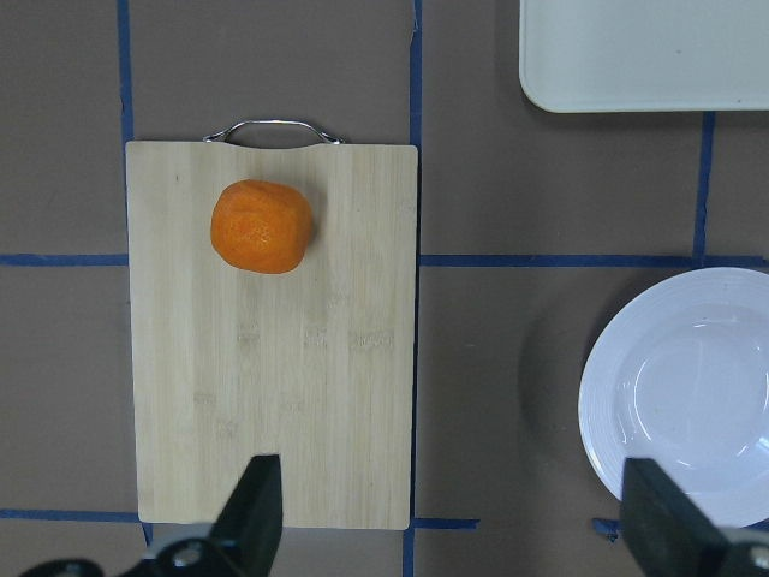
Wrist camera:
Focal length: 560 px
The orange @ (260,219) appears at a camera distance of 0.405m.
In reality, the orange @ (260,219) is 0.074m wide.
